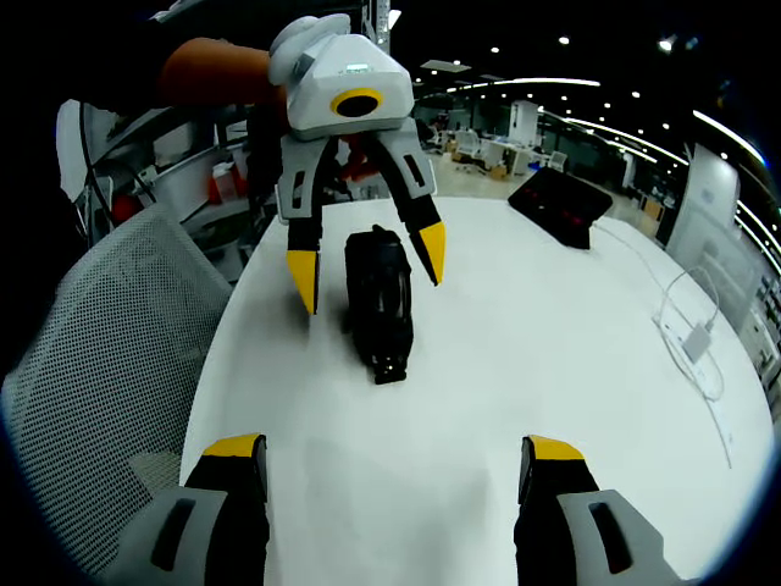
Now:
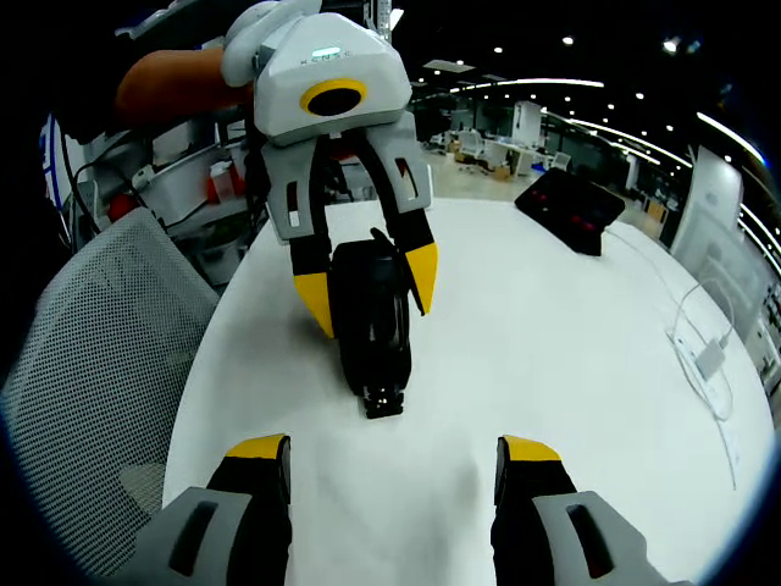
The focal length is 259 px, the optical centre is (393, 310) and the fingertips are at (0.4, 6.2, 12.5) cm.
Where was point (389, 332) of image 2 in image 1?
[395, 305]
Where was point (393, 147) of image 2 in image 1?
[401, 146]
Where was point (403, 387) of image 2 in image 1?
[406, 356]
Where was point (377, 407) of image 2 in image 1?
[385, 372]
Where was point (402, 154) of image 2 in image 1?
[408, 152]
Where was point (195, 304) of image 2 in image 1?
[208, 297]
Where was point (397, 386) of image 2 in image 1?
[401, 356]
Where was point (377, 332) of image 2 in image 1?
[386, 304]
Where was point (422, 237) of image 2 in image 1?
[431, 217]
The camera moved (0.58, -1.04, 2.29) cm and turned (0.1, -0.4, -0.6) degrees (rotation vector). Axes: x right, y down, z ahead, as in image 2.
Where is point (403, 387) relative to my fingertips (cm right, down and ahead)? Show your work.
Same point in image 1: (406, 356)
Lens distortion: too large to triangulate
Depth ≈ 16.3 cm
Right of the camera ≈ 0.7 cm
Down from the camera ≈ 5.0 cm
From the fingertips = (right, down, depth) - fingertips = (0.7, 5.0, 16.3) - (0.4, 6.2, 12.5) = (0.3, -1.2, 3.8) cm
Between the fingers? no
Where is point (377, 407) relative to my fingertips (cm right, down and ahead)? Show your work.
Same point in image 1: (385, 372)
Lens distortion: too large to triangulate
Depth ≈ 15.8 cm
Right of the camera ≈ -1.0 cm
Down from the camera ≈ 6.2 cm
From the fingertips = (right, down, depth) - fingertips = (-1.0, 6.2, 15.8) - (0.4, 6.2, 12.5) = (-1.4, 0.0, 3.3) cm
Between the fingers? no
